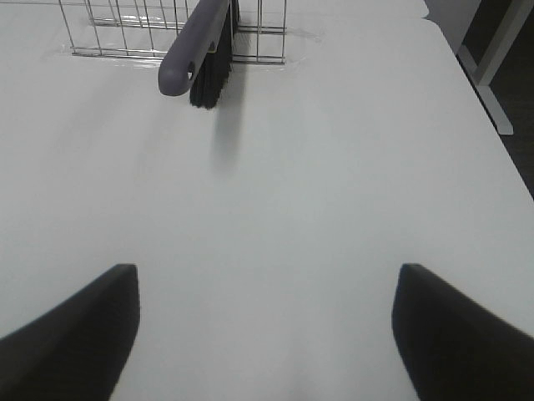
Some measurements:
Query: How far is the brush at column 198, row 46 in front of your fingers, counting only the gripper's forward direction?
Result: roughly 0.307 meters
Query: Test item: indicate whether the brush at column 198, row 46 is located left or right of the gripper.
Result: left
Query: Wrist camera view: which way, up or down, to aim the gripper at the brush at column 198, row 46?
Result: up
